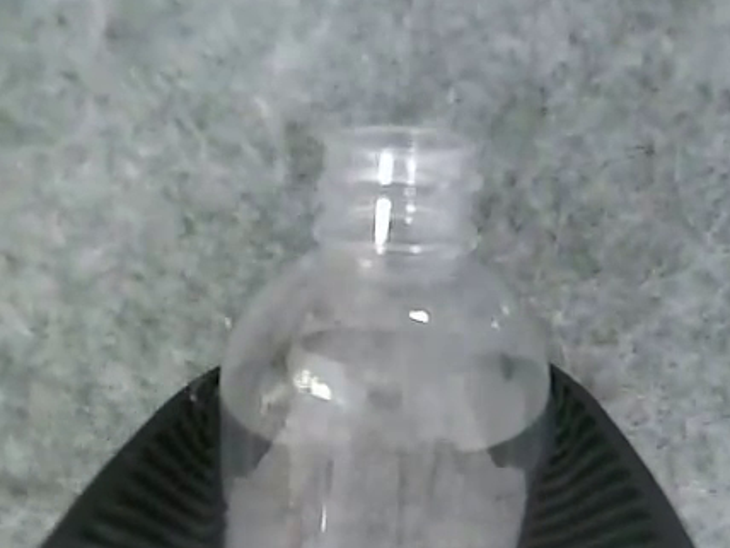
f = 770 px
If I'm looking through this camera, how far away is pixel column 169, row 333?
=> Approx. 5 inches
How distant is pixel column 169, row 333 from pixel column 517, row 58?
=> Approx. 3 inches
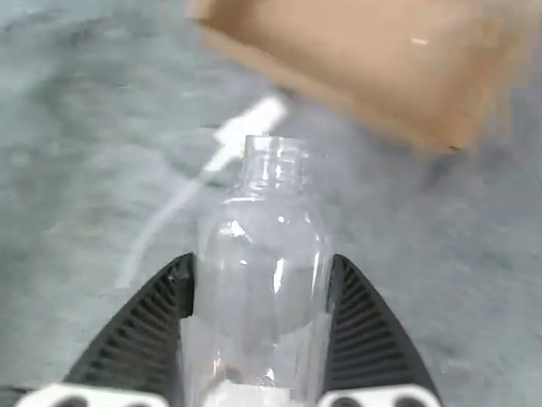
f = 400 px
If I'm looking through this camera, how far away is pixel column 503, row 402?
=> Approx. 11 inches
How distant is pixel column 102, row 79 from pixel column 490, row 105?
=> Approx. 9 inches
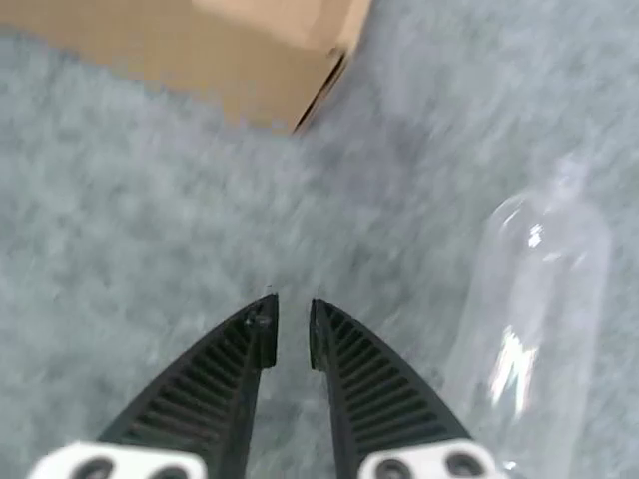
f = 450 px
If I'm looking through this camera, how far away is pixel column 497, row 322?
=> Approx. 7 inches
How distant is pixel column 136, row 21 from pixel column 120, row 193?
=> Approx. 2 inches
